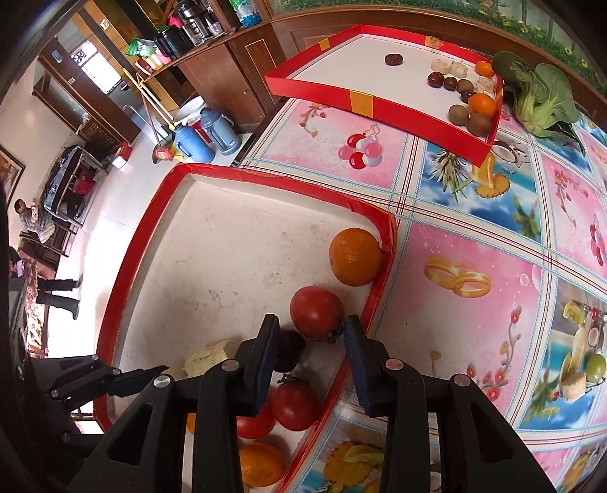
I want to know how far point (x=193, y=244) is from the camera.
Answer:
18.5 cm
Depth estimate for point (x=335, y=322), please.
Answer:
12.5 cm
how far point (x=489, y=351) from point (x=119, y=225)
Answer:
237.5 cm
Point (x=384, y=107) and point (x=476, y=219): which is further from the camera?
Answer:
point (x=384, y=107)
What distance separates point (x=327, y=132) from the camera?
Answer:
20.5 cm
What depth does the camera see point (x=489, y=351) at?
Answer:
11.6 cm
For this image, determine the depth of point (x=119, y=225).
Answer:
157.1 cm
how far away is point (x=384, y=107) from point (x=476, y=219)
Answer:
12.7 cm
